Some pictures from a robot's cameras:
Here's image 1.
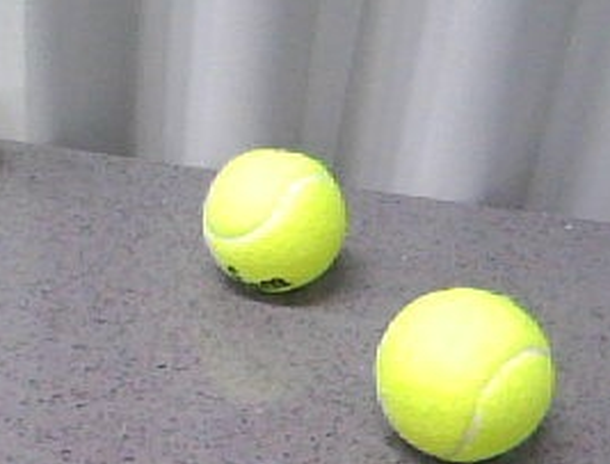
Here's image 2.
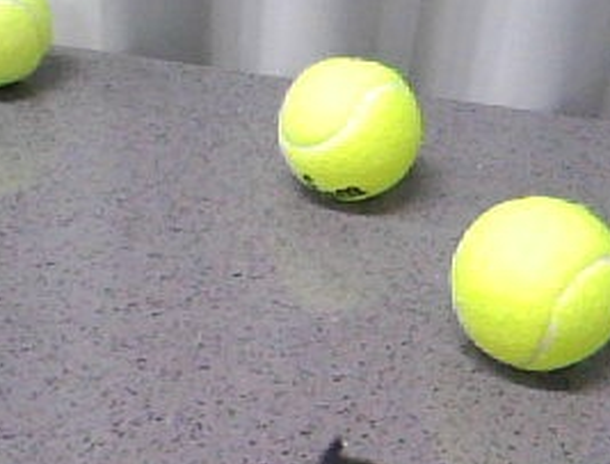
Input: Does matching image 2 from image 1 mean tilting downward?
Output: Yes
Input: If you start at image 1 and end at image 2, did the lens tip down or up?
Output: Down
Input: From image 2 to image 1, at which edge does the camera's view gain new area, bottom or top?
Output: Top
